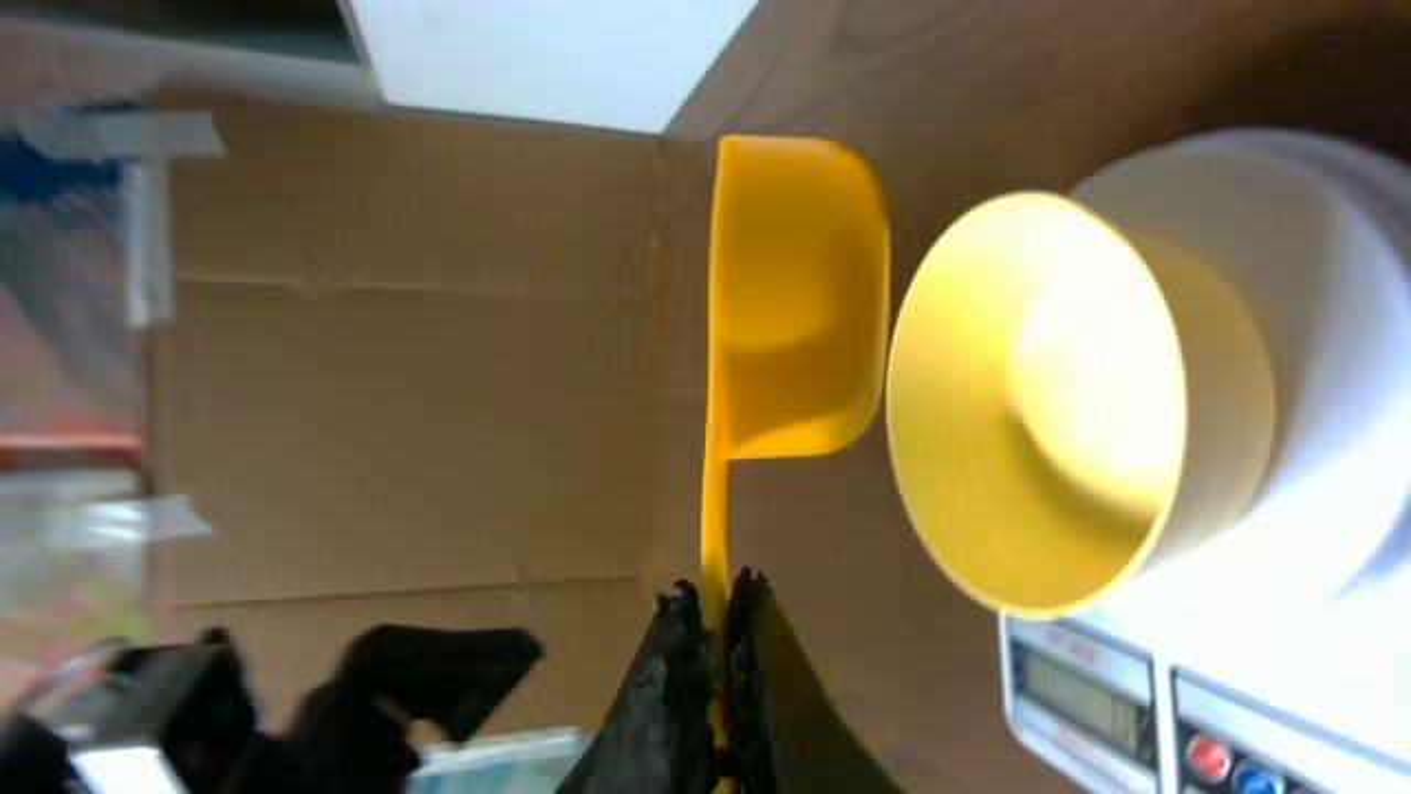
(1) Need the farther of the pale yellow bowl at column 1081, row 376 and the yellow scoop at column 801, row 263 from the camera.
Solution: the pale yellow bowl
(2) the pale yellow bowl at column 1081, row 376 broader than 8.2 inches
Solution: no
